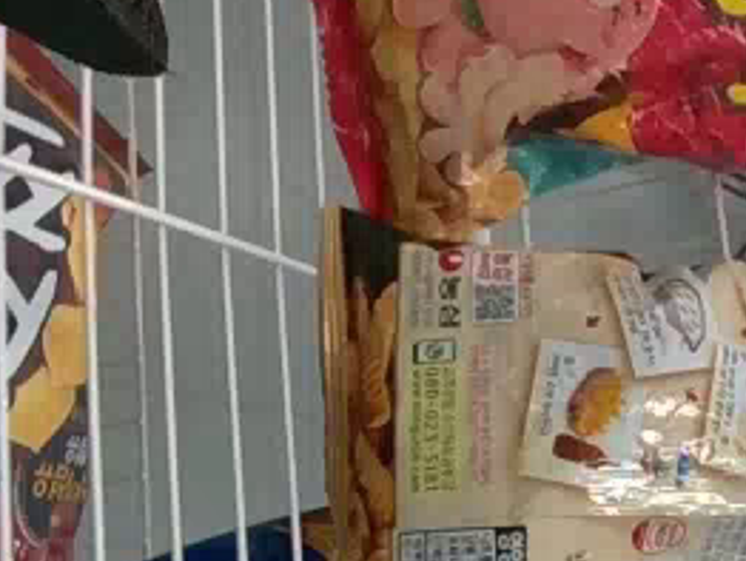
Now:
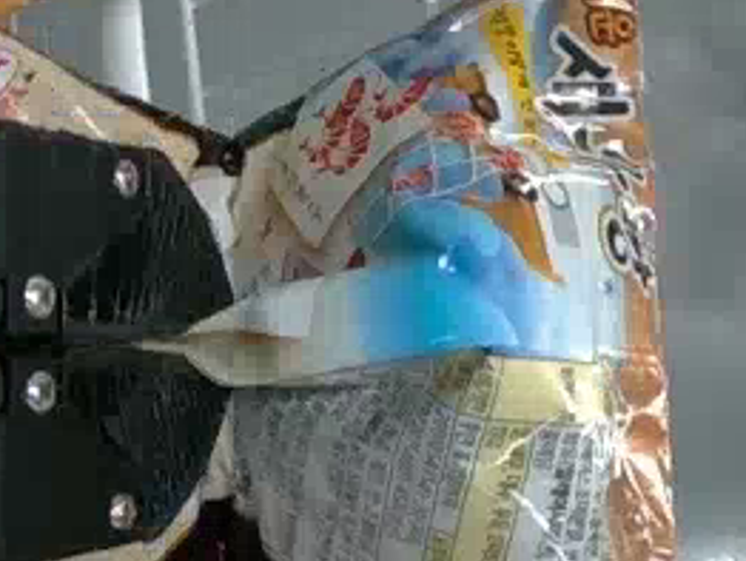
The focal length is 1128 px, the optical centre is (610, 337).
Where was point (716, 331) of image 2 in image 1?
hidden
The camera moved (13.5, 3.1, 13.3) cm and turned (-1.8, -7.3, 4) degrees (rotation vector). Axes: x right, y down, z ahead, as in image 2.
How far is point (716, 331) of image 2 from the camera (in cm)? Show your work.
In image 1: hidden, so can't triangulate
Estimated depth ≈ 329.4 cm
